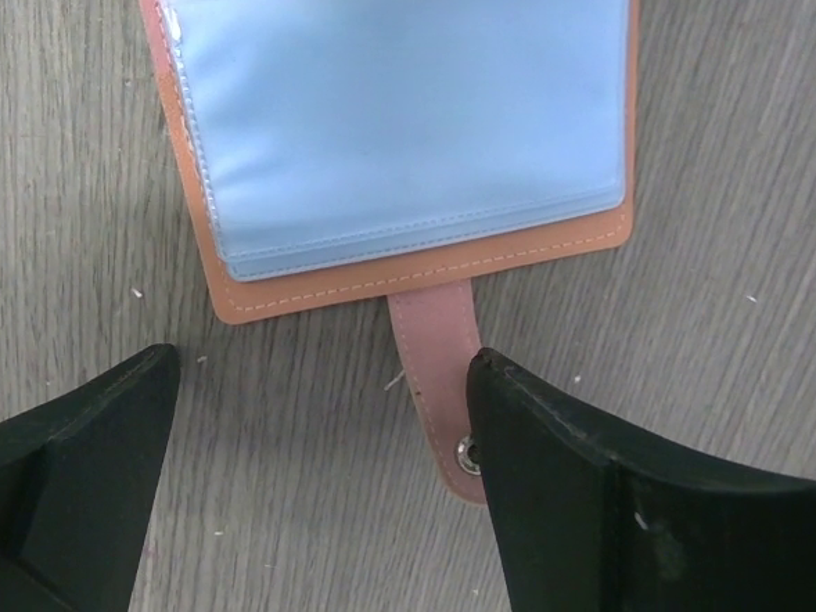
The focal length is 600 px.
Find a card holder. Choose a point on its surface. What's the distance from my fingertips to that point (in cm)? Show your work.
Where the fingertips would meet: pixel (317, 359), depth ~ 14.9 cm
Card holder: pixel (395, 82), depth ~ 12.6 cm
Forward = object depth - fingertip depth = 12.6 - 14.9 = -2.3 cm
Right of the fingertips ~ 1.7 cm
Down from the fingertips ~ -6.1 cm
Distance = sqrt(forward**2 + right**2 + down**2) = sqrt((-2.3)**2 + 1.7**2 + (-6.1)**2) = 6.7 cm
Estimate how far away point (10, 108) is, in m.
0.129
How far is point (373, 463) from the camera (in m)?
0.169
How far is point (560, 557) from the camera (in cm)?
9.1
